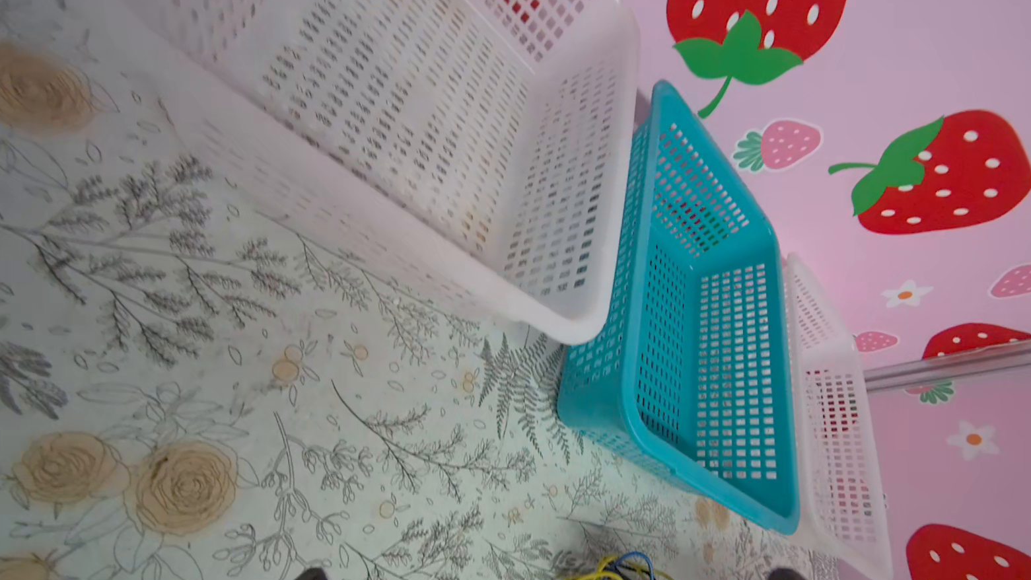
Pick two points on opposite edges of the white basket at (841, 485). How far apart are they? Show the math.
True size: about 35.3 cm
Edges: (812, 274), (842, 559)
Apparent size = sqrt((842 - 812)^2 + (559 - 274)^2) = 287 px
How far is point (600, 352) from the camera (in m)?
0.335
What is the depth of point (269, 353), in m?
0.241
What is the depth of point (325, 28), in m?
0.303
